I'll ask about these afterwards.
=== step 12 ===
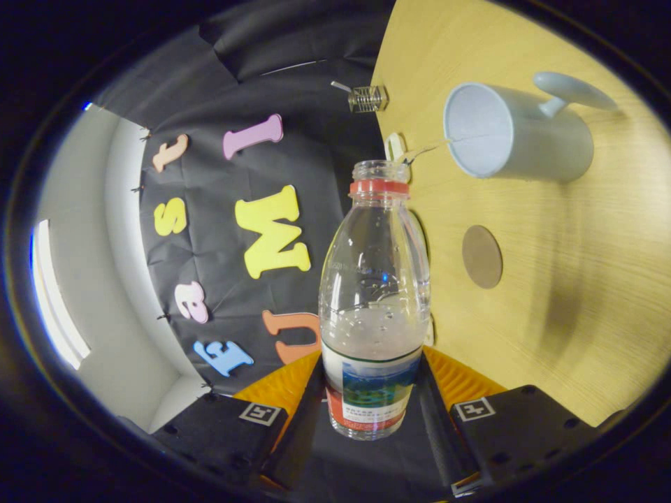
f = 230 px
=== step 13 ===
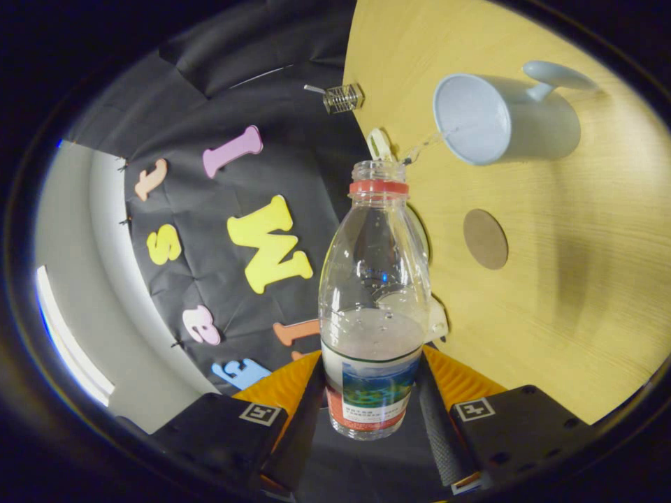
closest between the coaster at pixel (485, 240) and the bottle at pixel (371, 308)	bottle
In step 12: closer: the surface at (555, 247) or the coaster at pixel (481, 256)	surface at (555, 247)
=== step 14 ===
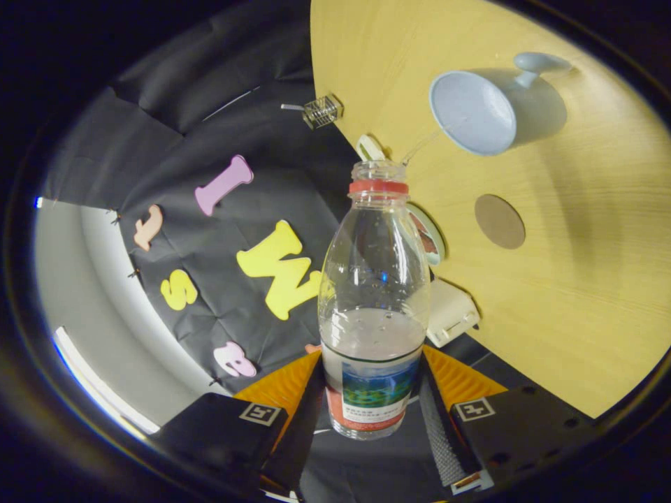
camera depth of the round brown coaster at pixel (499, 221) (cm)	29.4
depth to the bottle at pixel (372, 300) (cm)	9.4
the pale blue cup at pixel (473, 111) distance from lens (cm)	11.3
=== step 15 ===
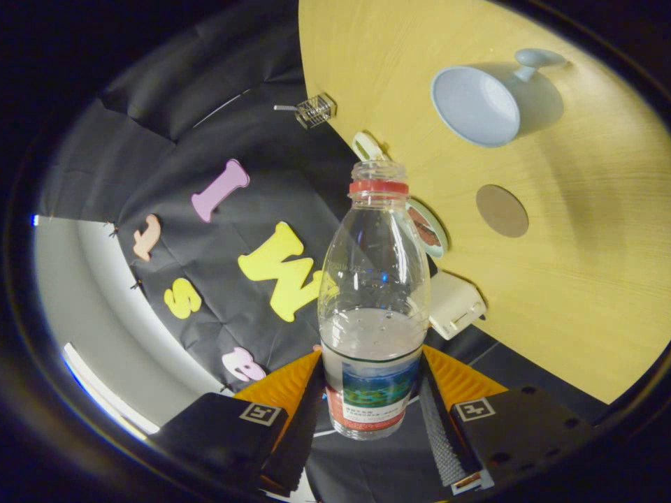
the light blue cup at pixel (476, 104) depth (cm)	10.9
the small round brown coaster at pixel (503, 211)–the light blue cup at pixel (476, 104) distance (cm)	25.2
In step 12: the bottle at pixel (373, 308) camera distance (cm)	9.3
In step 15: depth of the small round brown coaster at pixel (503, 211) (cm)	28.8
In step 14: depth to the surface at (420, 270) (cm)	9.8
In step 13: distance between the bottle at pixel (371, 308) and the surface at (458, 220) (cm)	36.0
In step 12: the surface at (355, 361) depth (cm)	9.5
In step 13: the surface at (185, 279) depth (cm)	86.5
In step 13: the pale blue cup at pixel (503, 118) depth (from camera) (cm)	8.6
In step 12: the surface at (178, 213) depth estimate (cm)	86.5
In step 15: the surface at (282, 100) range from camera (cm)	78.4
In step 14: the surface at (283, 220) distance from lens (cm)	83.5
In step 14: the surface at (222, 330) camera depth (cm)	85.7
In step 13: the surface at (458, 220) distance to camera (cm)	36.8
